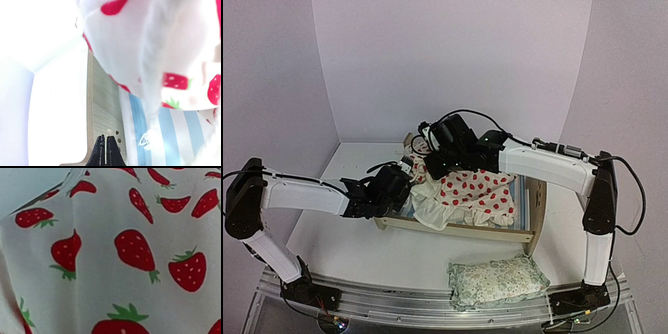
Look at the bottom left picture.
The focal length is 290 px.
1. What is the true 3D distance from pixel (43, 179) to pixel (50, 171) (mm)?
Somewhere around 18 millimetres.
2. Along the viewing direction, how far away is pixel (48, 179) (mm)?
405 millimetres or so.
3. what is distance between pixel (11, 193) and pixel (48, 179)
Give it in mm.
Around 58 millimetres, point to point.
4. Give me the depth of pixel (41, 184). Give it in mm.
399 millimetres from the camera.
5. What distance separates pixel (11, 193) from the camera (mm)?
About 387 millimetres from the camera.
